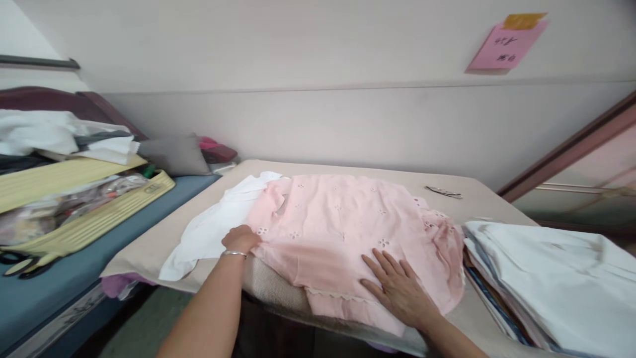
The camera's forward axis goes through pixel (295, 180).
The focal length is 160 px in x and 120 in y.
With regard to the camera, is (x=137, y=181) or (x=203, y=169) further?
(x=203, y=169)

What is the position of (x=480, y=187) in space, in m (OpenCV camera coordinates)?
(0.883, 0.047, 0.749)

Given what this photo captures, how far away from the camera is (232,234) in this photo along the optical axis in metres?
0.42

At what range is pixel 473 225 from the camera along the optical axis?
44.4 cm

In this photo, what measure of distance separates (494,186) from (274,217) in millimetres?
1149

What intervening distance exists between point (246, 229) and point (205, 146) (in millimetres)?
793

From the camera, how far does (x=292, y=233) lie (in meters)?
0.51

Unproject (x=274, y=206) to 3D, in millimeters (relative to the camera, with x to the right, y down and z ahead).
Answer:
(-79, 137, 610)

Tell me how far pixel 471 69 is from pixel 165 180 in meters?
1.36

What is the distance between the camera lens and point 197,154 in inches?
32.96

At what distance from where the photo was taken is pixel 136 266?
17.92 inches

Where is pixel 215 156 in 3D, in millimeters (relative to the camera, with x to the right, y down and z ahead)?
(-484, -191, 962)

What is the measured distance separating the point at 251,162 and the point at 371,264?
2.838 ft

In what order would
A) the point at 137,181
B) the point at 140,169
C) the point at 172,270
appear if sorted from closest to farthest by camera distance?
the point at 172,270 < the point at 137,181 < the point at 140,169

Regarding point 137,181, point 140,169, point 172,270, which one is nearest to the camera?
point 172,270

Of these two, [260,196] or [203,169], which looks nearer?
[260,196]

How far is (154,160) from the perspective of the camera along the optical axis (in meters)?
0.81

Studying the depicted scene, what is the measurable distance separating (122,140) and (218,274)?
697mm

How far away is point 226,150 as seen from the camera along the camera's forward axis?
0.97 m

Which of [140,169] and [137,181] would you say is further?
[140,169]

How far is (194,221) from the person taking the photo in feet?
1.78

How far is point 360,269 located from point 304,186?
0.43 metres

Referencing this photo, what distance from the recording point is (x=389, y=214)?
1.878 ft
